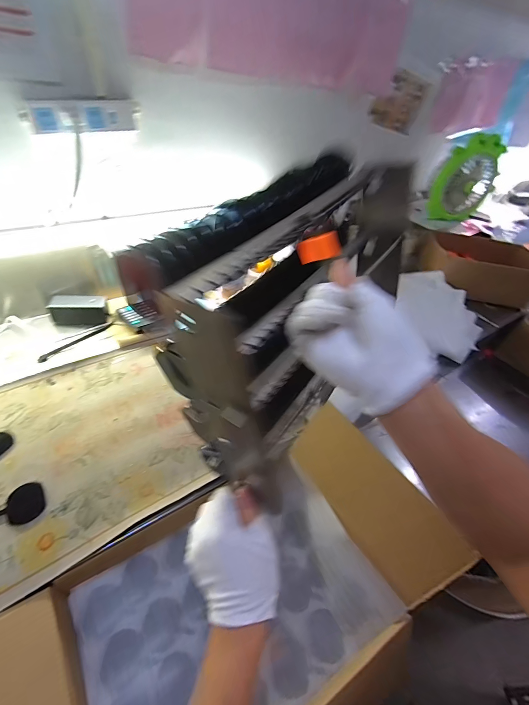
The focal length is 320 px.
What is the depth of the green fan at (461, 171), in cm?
115.8
